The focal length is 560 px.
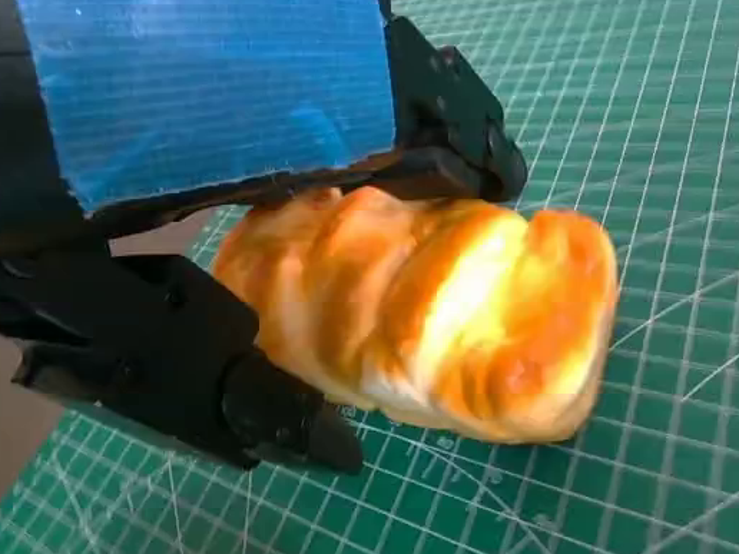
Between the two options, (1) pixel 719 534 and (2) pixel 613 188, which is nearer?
(1) pixel 719 534

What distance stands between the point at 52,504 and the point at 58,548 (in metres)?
0.02

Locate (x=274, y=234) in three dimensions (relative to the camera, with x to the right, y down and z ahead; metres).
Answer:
(-0.026, -0.012, 0.153)

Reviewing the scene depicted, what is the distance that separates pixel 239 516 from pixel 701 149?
0.17 metres

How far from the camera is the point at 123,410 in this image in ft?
0.26

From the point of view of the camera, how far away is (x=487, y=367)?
0.12 metres

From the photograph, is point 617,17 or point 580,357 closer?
point 580,357

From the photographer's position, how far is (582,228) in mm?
128

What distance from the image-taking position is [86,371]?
7.6 centimetres

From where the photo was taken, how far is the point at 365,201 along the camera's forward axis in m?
0.15

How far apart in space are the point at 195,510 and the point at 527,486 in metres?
0.09

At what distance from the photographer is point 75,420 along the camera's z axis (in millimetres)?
204

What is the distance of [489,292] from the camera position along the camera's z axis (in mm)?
125

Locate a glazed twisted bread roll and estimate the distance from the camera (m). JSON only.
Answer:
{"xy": [427, 314], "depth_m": 0.123}

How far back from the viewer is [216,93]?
0.06 metres

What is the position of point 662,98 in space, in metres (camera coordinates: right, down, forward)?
(0.102, -0.062, 0.189)

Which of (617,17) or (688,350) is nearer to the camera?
(688,350)

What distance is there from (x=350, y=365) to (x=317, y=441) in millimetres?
30
